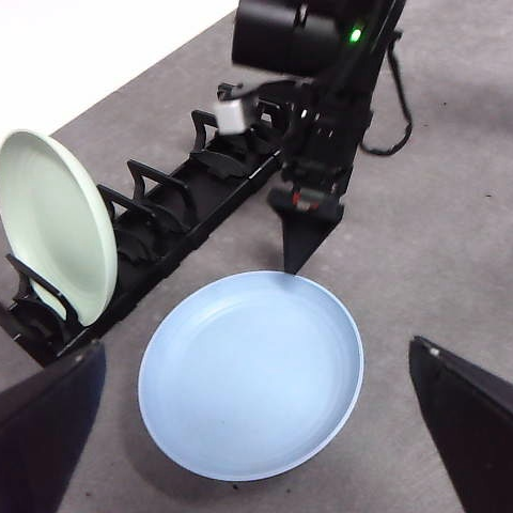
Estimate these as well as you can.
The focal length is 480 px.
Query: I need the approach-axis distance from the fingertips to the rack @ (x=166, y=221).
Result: 418mm
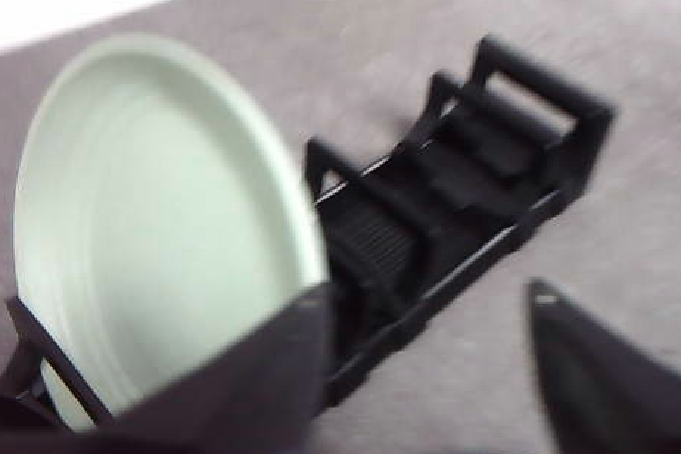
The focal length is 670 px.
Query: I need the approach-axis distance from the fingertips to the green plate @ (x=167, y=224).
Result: 158mm
